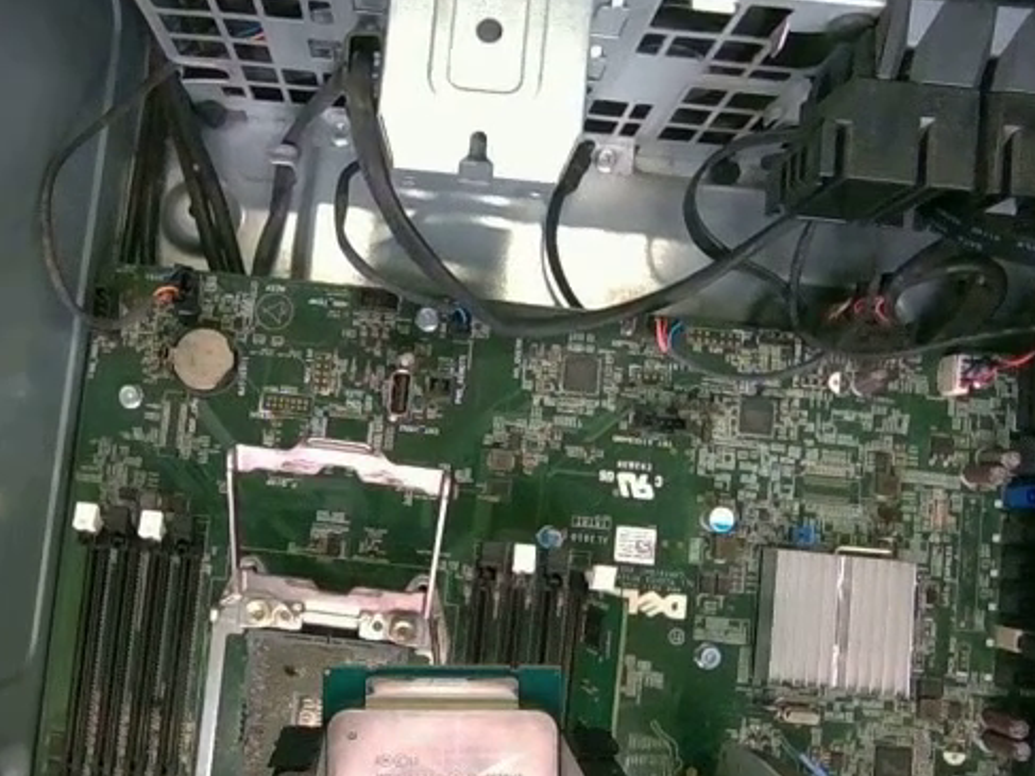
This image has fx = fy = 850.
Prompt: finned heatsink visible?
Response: yes

